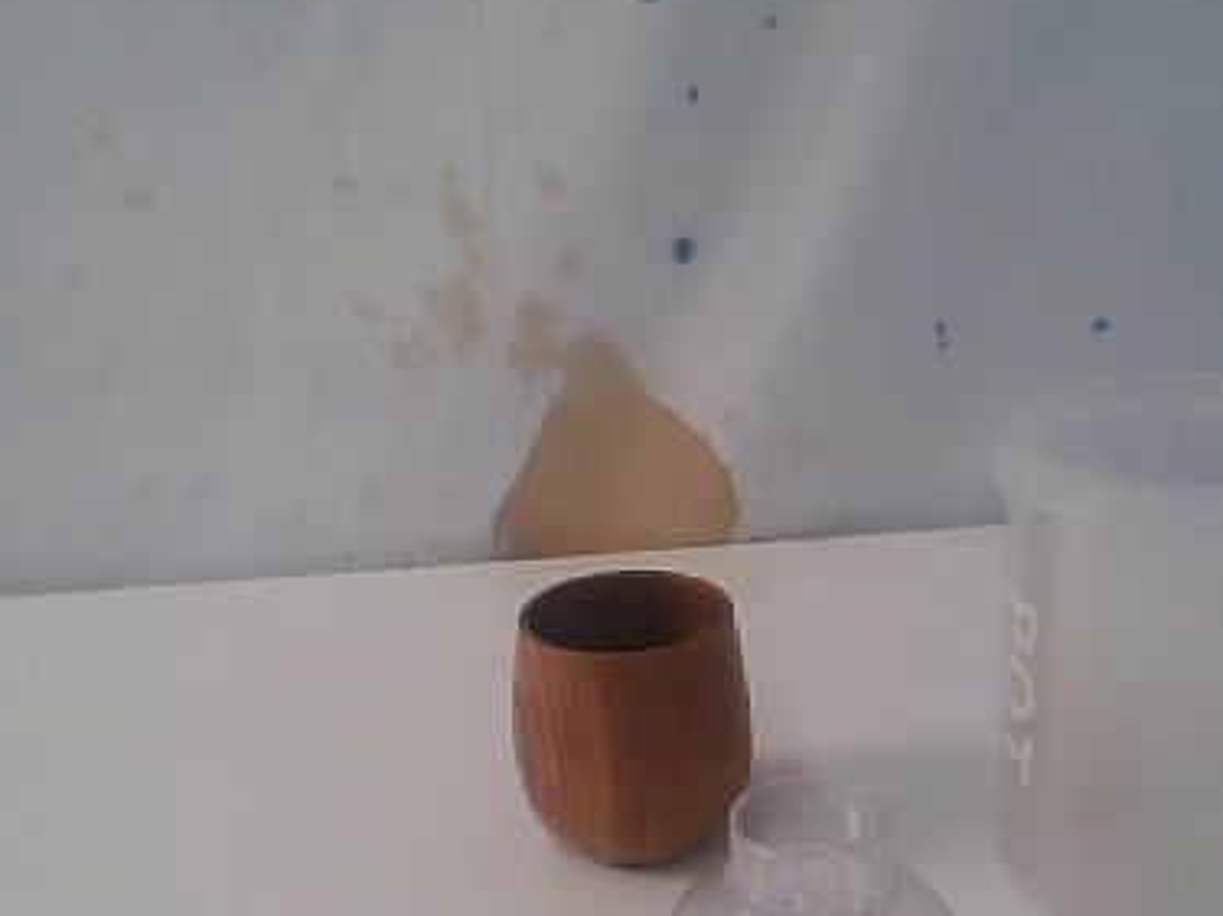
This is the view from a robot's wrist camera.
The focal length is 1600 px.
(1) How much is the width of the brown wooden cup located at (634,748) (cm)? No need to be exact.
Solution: 7 centimetres
